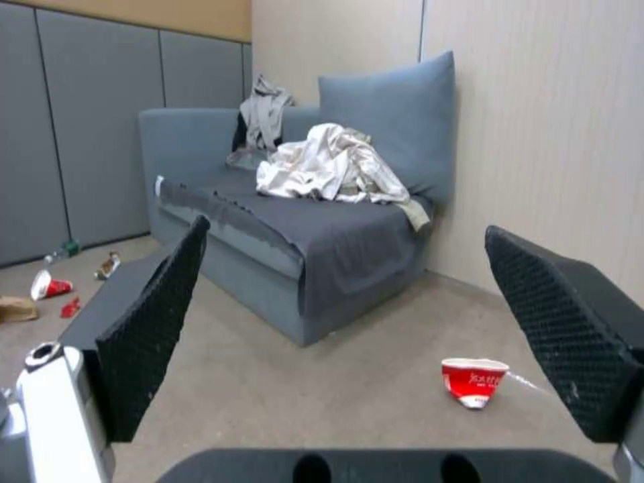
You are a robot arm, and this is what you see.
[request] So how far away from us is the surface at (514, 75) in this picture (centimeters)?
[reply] It's about 112.3 centimeters away.
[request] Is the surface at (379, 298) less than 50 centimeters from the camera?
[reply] no
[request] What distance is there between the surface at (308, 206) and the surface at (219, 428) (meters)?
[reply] approx 0.597 meters
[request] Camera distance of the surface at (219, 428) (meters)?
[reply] Somewhere near 0.739 meters.
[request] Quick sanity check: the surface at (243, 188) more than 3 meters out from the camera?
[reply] no
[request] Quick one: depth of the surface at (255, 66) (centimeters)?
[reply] Around 211.0 centimeters.
